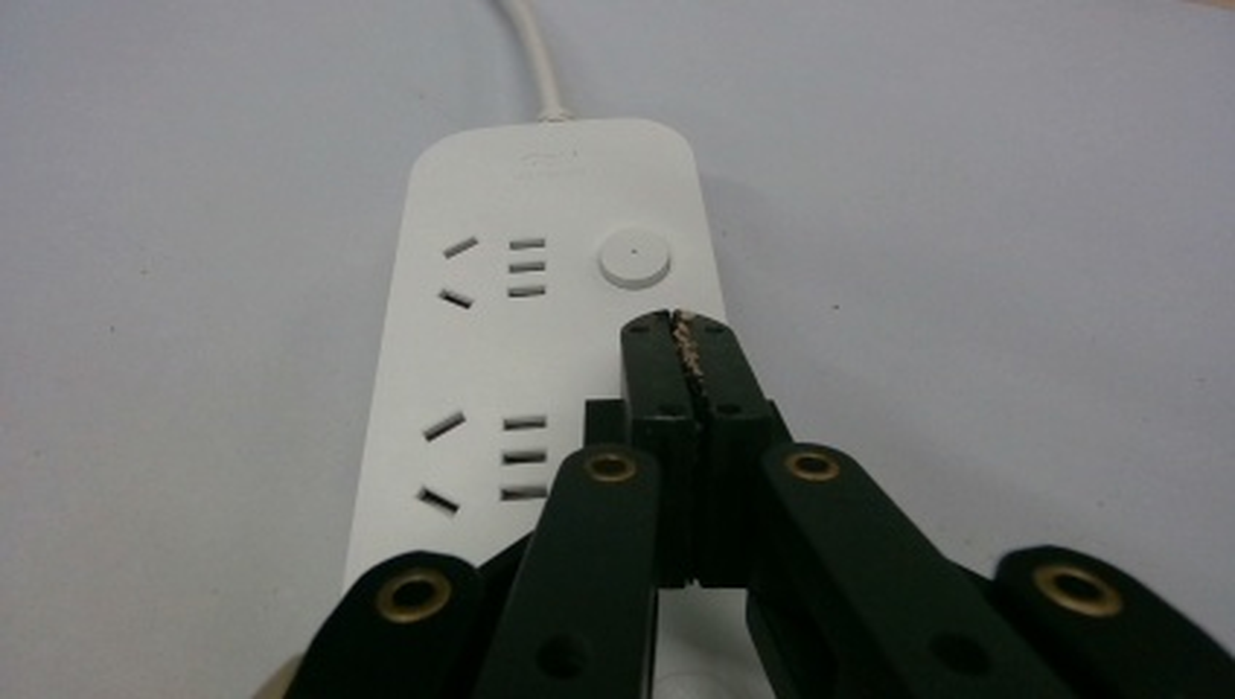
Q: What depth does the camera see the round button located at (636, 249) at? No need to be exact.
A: About 13 cm from the camera.
